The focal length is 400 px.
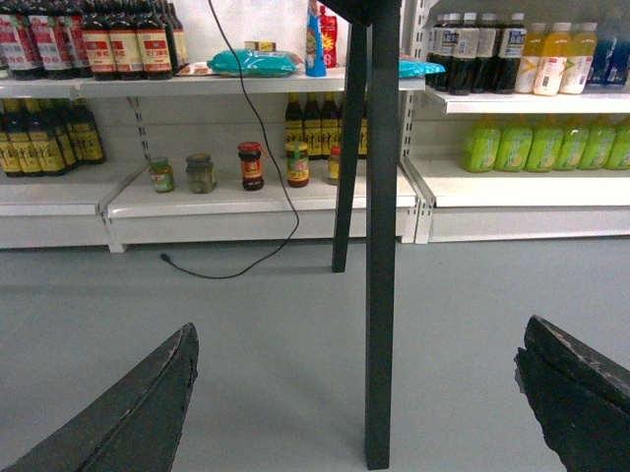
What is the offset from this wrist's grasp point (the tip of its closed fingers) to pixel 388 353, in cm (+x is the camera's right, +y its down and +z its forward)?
(9.3, 14.7, 50.0)

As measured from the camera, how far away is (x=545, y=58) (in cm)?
111.6

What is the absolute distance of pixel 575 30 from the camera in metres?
1.137

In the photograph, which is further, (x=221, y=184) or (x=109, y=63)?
(x=221, y=184)

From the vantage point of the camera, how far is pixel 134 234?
1.191 meters

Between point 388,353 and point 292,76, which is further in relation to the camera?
point 292,76

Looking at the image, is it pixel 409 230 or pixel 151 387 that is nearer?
pixel 151 387

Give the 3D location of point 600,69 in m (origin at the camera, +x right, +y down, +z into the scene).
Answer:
(0.903, -0.562, 1.262)

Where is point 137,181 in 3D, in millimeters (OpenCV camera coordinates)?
(-613, -205, 1304)

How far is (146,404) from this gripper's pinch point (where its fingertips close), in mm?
51

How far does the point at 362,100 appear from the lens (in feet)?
2.517

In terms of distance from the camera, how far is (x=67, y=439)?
64 mm

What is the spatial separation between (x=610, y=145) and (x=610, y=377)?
1.594 m

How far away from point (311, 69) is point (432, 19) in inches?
20.27

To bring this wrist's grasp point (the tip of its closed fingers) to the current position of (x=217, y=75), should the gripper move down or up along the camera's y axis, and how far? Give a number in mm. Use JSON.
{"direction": "up", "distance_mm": 480}

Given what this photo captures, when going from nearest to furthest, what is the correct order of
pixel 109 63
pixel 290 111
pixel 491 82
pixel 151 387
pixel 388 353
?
pixel 151 387 < pixel 388 353 < pixel 109 63 < pixel 491 82 < pixel 290 111

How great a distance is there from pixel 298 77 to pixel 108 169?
31.25 inches

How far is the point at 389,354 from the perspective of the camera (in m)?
0.602

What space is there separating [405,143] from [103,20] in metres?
1.021

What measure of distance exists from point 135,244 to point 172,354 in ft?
4.321

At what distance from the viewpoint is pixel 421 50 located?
133.1 cm

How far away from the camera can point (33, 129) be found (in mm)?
1227

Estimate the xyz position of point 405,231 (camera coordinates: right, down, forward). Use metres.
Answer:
(0.265, -0.036, 1.250)

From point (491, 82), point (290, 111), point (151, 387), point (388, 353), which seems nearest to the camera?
point (151, 387)

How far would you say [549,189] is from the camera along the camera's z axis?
3.954ft

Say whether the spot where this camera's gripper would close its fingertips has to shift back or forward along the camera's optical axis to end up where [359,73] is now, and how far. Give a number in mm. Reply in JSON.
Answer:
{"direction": "forward", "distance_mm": 626}

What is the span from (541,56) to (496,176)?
367 mm
